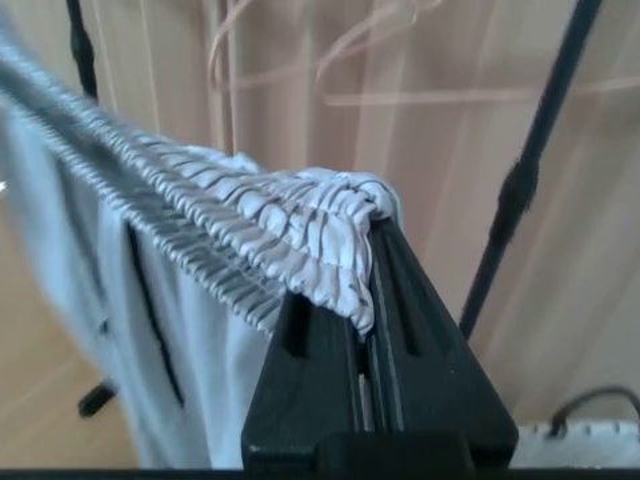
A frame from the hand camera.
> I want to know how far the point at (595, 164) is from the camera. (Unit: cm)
The camera is 68.6 cm from the point at (595, 164).
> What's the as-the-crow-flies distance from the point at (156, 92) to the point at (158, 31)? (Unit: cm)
Straight line: 13.3 cm.
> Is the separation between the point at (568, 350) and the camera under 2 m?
Yes.
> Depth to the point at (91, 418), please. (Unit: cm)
That's 104.1 cm.
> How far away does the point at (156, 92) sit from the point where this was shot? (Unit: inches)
About 37.5 in.
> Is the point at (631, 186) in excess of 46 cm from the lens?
Yes.
